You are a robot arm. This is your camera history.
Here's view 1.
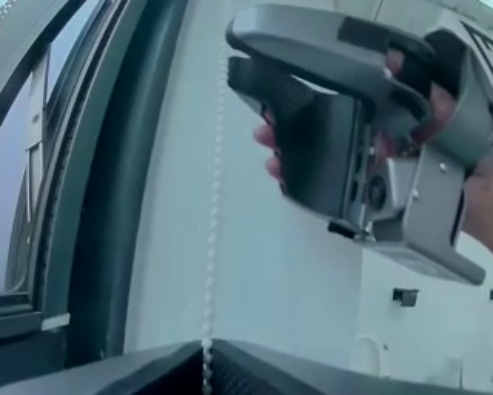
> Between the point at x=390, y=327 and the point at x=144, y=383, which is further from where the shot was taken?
My answer is the point at x=390, y=327.
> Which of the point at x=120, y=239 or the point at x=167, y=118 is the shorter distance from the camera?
The point at x=120, y=239 is closest.
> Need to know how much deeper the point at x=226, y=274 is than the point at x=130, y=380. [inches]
My estimate is 6 inches.
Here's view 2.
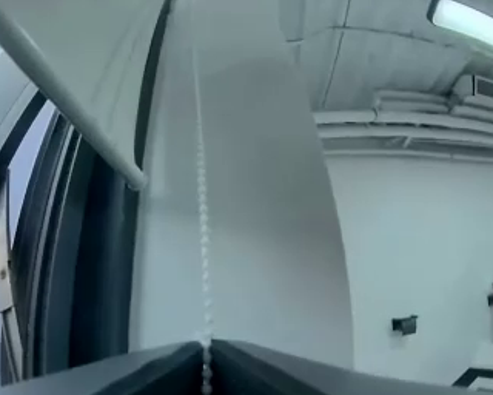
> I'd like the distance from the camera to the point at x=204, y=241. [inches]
It's 9 inches away.
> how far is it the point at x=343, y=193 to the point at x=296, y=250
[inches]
Approximately 76 inches.
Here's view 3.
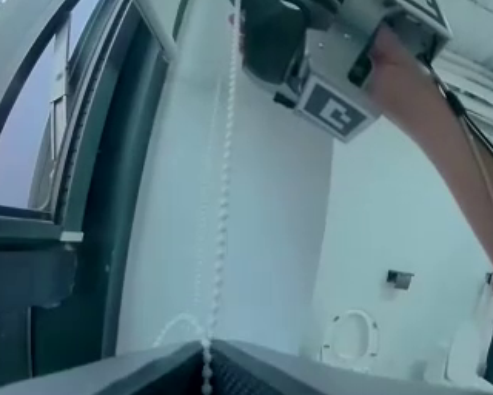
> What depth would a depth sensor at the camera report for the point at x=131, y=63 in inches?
Close to 11 inches.
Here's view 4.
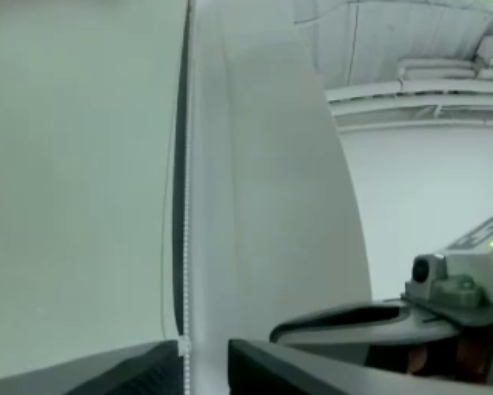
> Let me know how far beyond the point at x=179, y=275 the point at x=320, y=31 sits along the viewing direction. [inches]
51 inches.
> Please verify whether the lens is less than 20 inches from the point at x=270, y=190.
yep
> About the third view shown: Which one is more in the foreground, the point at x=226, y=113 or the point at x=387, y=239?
The point at x=226, y=113 is in front.
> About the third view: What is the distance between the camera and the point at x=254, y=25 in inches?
7 inches.
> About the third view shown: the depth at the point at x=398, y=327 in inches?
I'd estimate 63 inches.
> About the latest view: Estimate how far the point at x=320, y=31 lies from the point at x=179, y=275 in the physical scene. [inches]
~78 inches
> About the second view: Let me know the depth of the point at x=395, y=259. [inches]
About 69 inches.
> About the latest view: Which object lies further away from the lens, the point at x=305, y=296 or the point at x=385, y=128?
The point at x=385, y=128, it's more distant.
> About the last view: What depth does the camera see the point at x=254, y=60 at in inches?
Its depth is about 16 inches.
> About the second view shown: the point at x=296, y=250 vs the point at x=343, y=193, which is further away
Farther: the point at x=343, y=193
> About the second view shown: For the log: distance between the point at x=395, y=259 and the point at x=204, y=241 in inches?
Roughly 80 inches.
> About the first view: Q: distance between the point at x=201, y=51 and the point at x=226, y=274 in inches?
I get 12 inches.
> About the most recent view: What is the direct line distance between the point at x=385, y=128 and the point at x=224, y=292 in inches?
I get 92 inches.
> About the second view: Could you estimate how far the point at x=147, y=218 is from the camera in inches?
Somewhere near 10 inches.
